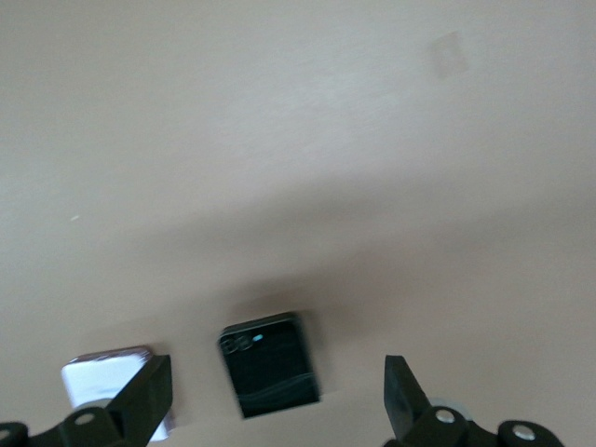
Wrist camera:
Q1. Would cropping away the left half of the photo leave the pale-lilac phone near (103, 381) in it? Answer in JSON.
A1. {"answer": "no"}

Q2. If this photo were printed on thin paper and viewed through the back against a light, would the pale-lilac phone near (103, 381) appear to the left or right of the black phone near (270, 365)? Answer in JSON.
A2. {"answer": "right"}

